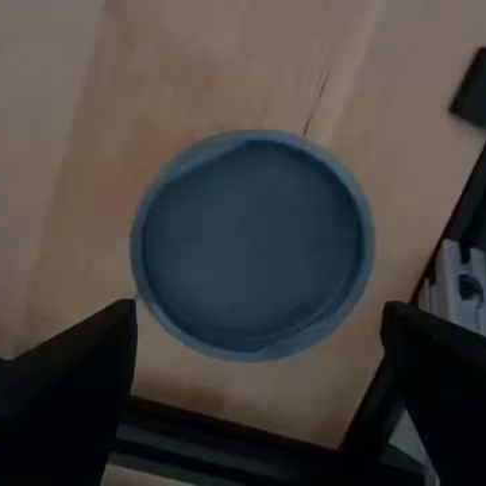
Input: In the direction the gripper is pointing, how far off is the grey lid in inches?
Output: 0.8
